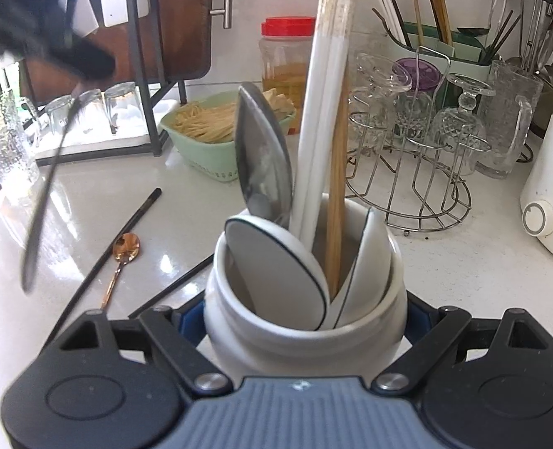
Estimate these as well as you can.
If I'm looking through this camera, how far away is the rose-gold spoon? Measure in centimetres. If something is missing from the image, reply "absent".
26
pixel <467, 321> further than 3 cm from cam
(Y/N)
Y
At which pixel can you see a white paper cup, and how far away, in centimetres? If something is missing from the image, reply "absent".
absent
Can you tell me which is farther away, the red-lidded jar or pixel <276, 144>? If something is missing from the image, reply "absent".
red-lidded jar
